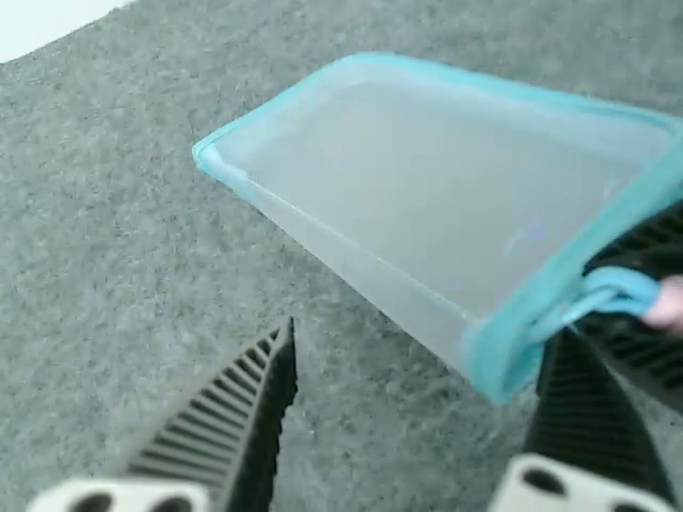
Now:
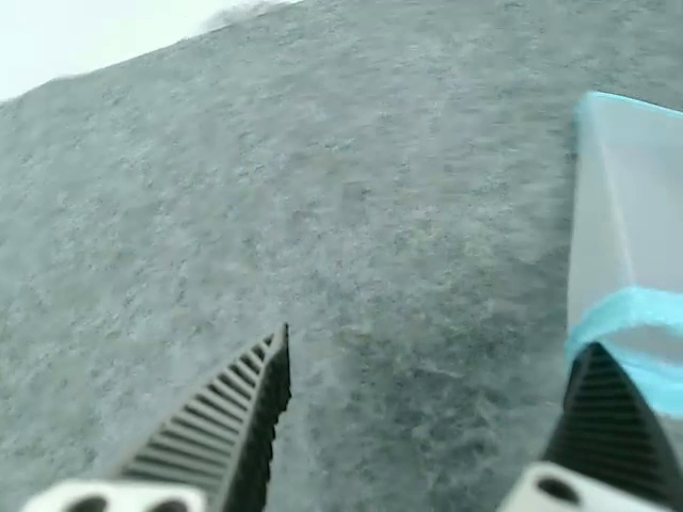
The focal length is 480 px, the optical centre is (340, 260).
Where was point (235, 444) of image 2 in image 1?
on the gripper
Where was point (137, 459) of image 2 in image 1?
on the gripper
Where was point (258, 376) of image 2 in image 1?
on the gripper
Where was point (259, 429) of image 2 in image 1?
on the gripper
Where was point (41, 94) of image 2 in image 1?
out of view
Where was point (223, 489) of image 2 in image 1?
on the gripper
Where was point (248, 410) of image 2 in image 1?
on the gripper
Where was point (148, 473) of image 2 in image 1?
on the gripper
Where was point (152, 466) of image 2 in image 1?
on the gripper
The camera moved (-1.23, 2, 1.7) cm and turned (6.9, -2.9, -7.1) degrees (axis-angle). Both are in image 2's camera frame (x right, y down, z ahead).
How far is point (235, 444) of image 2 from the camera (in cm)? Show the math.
Same point in image 1: it moves with the camera, so can't triangulate
Depth ≈ 8.7 cm
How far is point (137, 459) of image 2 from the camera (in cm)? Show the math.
Same point in image 1: it moves with the camera, so can't triangulate
Depth ≈ 8.3 cm
